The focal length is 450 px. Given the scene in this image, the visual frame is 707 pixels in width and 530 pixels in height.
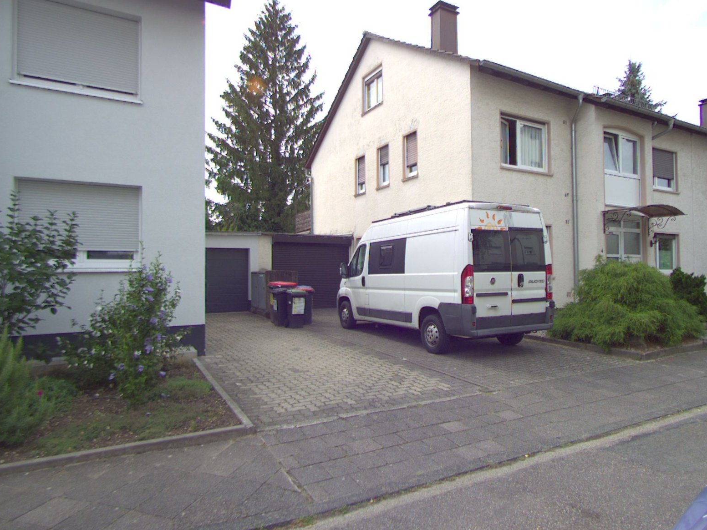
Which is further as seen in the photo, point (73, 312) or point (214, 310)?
point (214, 310)

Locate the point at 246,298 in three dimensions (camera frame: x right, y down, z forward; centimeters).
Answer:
(-348, 106, 1485)

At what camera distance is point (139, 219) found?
7459 millimetres

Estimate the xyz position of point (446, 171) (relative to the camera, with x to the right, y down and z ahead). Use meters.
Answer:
(2.45, -2.35, 11.78)

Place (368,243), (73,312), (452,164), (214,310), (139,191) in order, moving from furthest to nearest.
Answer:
(214,310) > (452,164) > (368,243) > (139,191) > (73,312)

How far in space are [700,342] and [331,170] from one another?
13258mm

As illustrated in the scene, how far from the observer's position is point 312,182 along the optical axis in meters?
19.6

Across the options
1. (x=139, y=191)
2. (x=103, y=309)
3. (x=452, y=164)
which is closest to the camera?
(x=103, y=309)

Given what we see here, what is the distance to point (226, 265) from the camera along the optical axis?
47.7 feet

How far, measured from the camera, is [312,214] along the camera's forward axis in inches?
768

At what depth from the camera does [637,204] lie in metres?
11.8

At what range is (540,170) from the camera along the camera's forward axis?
12.0m

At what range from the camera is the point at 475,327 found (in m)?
7.04

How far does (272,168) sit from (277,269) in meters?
17.8

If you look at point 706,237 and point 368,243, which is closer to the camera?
point 368,243

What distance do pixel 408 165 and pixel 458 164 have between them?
94.1 inches

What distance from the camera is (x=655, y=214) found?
43.5 ft

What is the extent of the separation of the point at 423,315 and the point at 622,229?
8.05 meters

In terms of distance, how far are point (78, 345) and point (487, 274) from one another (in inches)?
230

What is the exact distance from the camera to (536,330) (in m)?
7.83

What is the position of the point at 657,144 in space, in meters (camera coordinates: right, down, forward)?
(10.09, -3.83, 14.80)

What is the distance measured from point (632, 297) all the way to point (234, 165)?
2559cm
